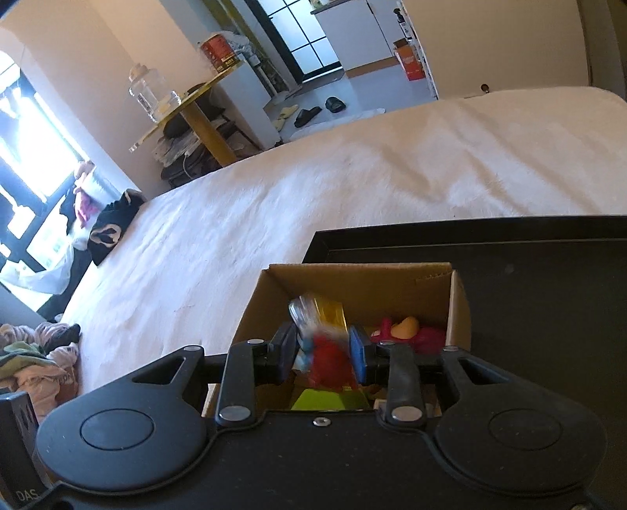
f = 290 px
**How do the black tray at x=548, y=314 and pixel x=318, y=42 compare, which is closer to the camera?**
The black tray at x=548, y=314.

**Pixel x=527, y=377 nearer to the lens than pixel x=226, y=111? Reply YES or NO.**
YES.

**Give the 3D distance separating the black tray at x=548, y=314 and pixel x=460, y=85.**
143.4 cm.

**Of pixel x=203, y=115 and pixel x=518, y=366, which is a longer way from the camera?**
Pixel x=203, y=115.

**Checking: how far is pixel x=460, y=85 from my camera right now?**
117.0 cm.

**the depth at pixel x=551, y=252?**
22.4 cm.

